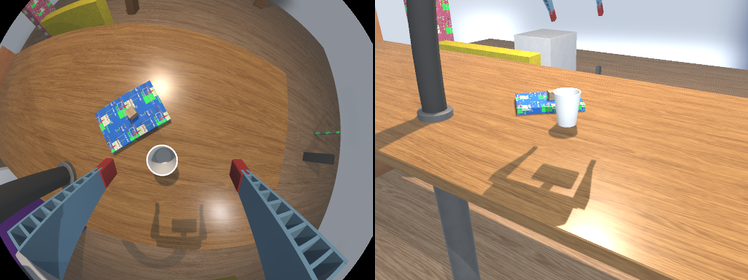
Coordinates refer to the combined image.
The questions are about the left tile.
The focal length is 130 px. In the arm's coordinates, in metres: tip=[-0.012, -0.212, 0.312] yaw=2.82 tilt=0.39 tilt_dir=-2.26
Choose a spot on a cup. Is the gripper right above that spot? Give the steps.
Cup: pixel (162, 160)
Spot straight below the gripper: (168, 150)
Error right in the picture ≈ -0.018 m
Error up in the picture ≈ -0.029 m
Picture right, in the arm's axes = (cos(yaw), sin(yaw)) = (cos(2.82), sin(2.82)) = (-0.949, 0.316)
Picture up, in the arm's axes = (-sin(yaw), cos(yaw)) = (-0.316, -0.949)
Move = error right × picture right + error up × picture up = -0.018 × (-0.949, 0.316) + (-0.029) × (-0.316, -0.949) = (0.026, 0.022) m
Goal = tip + move = (-0.012, -0.212) + (0.026, 0.022) = (0.014, -0.190) m
Distance to move = √(0.026² + 0.022²) = 0.034 m
Lined up (within 0.02 m)? 0.034 ≥ 0.02, so no
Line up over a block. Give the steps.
Block: pixel (131, 112)
Spot straight below the gripper: (168, 150)
Error right in the picture ≈ -0.095 m
Error up in the picture ≈ 0.093 m
Picture right, in the arm's axes = (cos(yaw), sin(yaw)) = (cos(2.82), sin(2.82)) = (-0.949, 0.316)
Picture up, in the arm's axes = (-sin(yaw), cos(yaw)) = (-0.316, -0.949)
Move = error right × picture right + error up × picture up = -0.095 × (-0.949, 0.316) + 0.093 × (-0.316, -0.949) = (0.061, -0.118) m
Goal = tip + move = (-0.012, -0.212) + (0.061, -0.118) = (0.049, -0.330) m
Distance to move = √(0.061² + (-0.118)²) = 0.133 m
Lined up already (within 0.02 m)? 0.133 ≥ 0.02, so no
